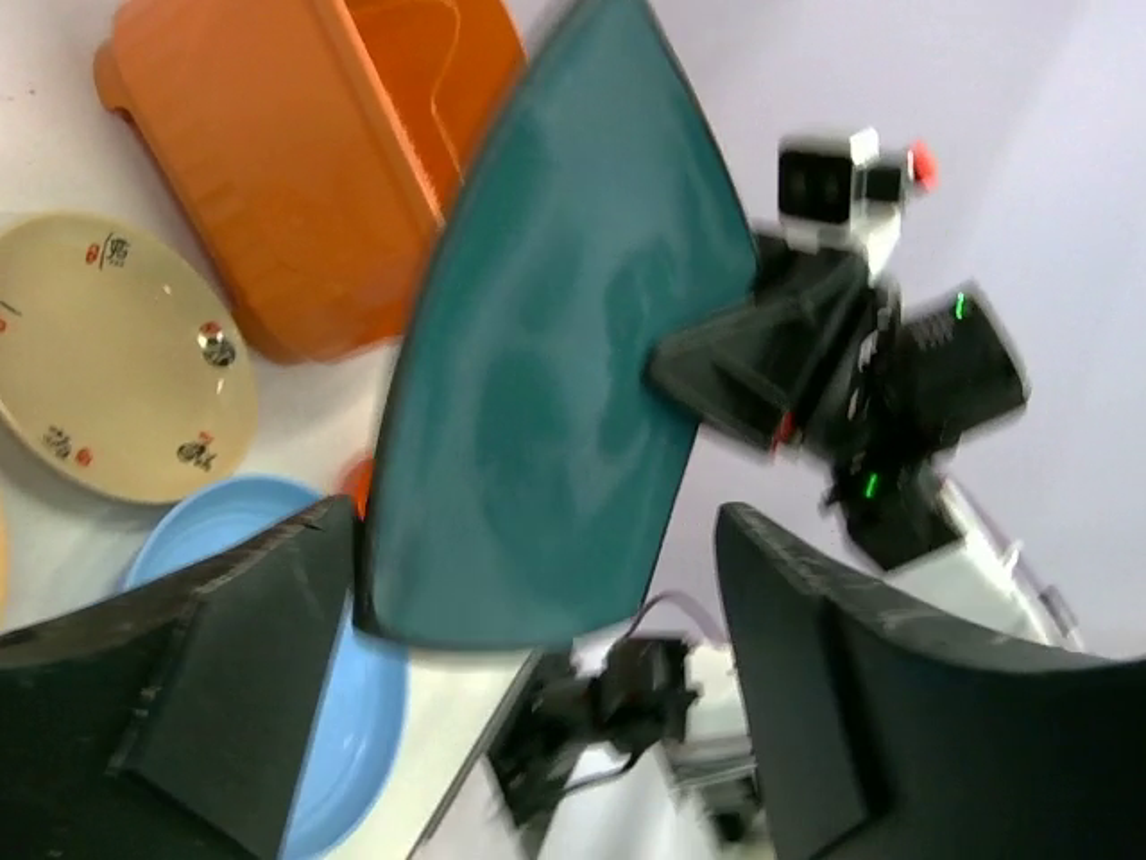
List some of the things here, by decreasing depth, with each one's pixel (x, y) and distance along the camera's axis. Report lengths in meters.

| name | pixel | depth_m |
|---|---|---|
| orange plastic container | [355, 482] | 0.506 |
| blue plate | [353, 748] | 0.413 |
| orange plastic container | [317, 151] | 0.365 |
| beige patterned plate | [122, 369] | 0.357 |

